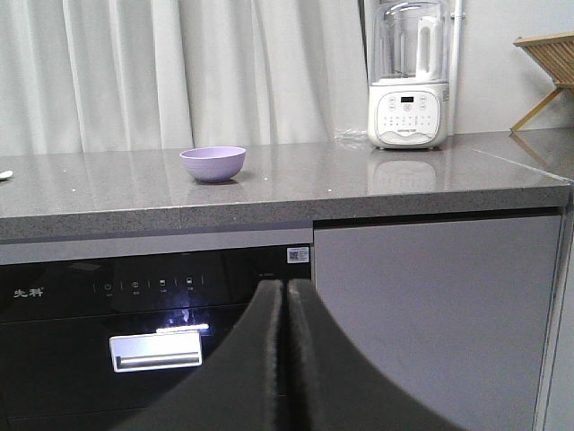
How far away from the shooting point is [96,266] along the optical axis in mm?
775

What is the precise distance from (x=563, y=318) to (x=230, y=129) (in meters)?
0.957

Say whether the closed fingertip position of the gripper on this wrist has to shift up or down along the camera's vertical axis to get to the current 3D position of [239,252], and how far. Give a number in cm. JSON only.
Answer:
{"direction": "down", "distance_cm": 6.1}

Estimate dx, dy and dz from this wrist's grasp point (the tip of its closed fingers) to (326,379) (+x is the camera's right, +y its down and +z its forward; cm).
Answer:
(0.6, -0.1, -4.8)

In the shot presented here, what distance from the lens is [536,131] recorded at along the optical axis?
1358mm

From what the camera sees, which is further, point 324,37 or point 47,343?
point 324,37

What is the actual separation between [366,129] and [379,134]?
0.245 meters

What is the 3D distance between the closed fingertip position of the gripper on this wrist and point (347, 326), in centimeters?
76.3

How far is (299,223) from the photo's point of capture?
777mm

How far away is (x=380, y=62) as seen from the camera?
1.248 meters

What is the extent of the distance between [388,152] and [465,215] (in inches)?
14.79

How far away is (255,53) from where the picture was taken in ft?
4.292

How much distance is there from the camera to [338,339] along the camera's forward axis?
0.285 feet

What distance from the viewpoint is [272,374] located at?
0.246 feet

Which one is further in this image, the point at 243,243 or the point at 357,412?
the point at 243,243

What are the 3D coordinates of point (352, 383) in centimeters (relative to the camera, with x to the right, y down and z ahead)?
(1.1, 2.9, 7.2)

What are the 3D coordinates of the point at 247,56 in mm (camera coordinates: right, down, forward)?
(-114, -425, 1302)

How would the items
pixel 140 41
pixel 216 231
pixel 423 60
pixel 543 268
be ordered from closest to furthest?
pixel 216 231
pixel 543 268
pixel 423 60
pixel 140 41

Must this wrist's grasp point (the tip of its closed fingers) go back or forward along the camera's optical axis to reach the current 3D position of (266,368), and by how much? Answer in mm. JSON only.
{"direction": "back", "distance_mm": 45}

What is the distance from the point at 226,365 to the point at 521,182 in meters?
0.845

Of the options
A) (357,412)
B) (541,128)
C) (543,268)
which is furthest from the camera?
(541,128)

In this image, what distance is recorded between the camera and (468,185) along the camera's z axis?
0.793m

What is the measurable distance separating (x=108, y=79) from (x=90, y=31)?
0.131m

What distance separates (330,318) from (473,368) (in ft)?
3.070

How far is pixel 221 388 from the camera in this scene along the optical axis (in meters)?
0.069

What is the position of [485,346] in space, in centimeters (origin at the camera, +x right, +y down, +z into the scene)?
(39.3, 28.5, 88.3)

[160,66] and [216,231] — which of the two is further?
[160,66]
